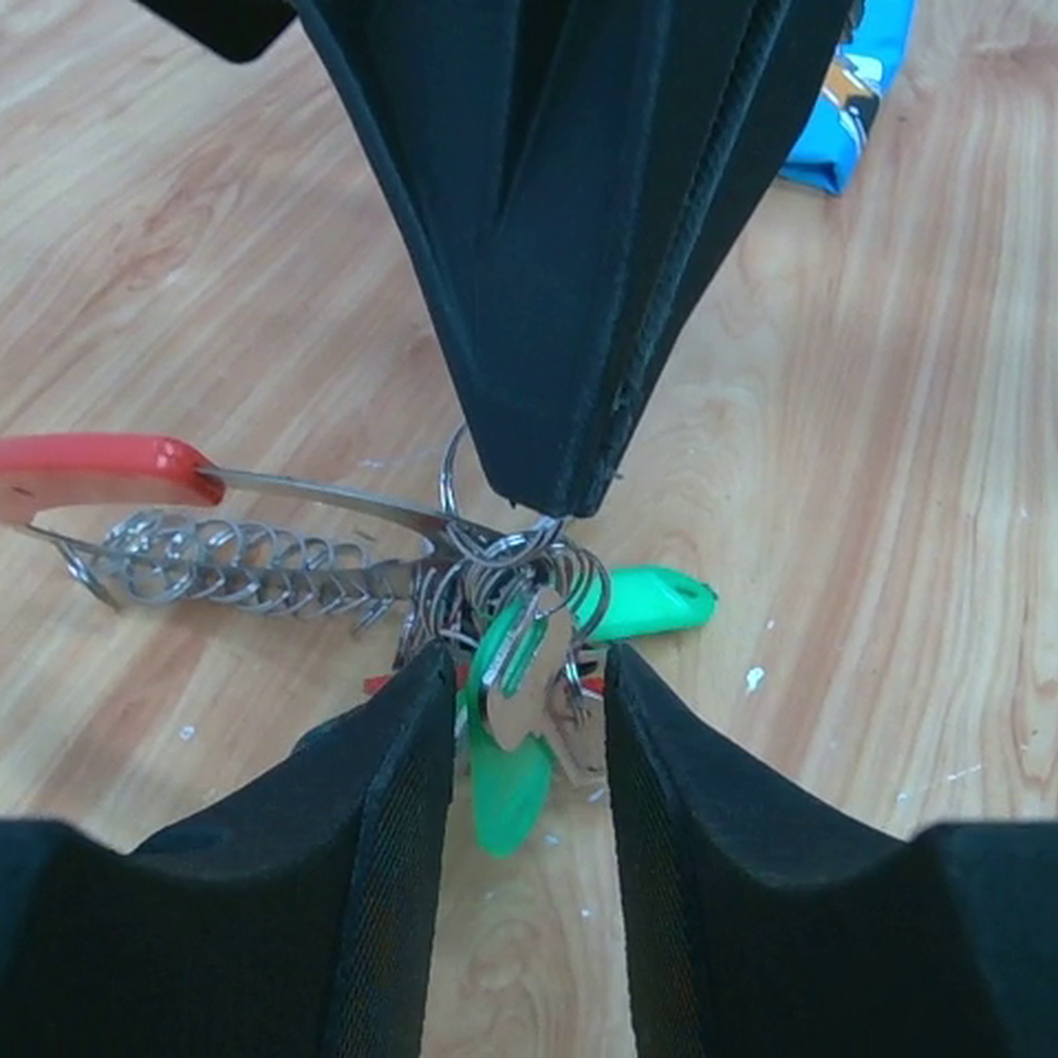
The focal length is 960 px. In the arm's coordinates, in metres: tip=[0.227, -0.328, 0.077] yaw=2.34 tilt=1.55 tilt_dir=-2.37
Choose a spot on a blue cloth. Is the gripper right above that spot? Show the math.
Blue cloth: pixel (869, 56)
Going straight down, the gripper lands at: (528, 657)
Gap right in the image ≈ 0.122 m
Gap up in the image ≈ 0.290 m
Image right, in the arm's axes = (cos(yaw), sin(yaw)) = (cos(2.34), sin(2.34)) = (-0.696, 0.718)
Image up, in the arm's axes = (-sin(yaw), cos(yaw)) = (-0.718, -0.696)
Move = gap right × image right + gap up × image up = 0.122 × (-0.696, 0.718) + 0.290 × (-0.718, -0.696) = (-0.293, -0.114) m
Target = tip + move = (0.227, -0.328) + (-0.293, -0.114) = (-0.066, -0.442) m
Length of the move = √((-0.293)² + (-0.114)²) = 0.314 m
Lined up (within 0.02 m)? 0.314 ≥ 0.02, so no
